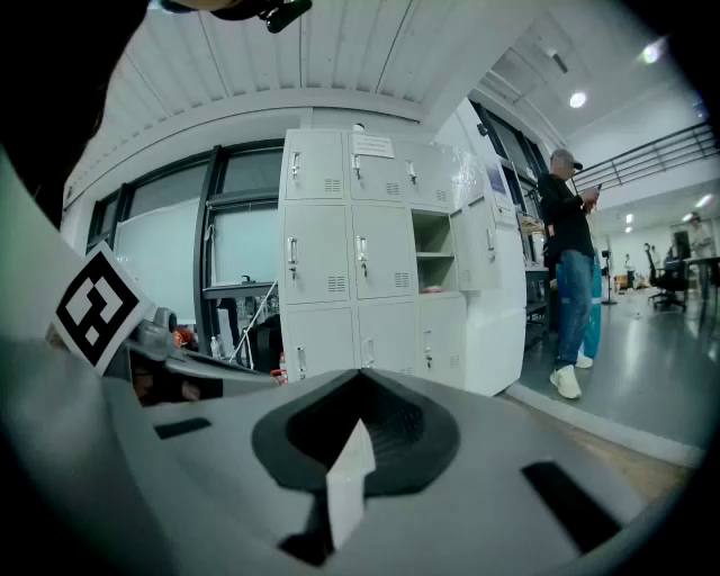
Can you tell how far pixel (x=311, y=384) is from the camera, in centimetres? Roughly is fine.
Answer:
8 centimetres
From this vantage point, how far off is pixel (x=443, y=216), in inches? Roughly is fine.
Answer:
34 inches
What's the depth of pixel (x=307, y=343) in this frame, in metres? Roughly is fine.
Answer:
0.65 metres
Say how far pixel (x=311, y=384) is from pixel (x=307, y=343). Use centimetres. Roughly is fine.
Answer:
63 centimetres
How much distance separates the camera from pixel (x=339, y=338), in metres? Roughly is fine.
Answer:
0.68 metres
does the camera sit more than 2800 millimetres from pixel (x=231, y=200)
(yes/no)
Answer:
no
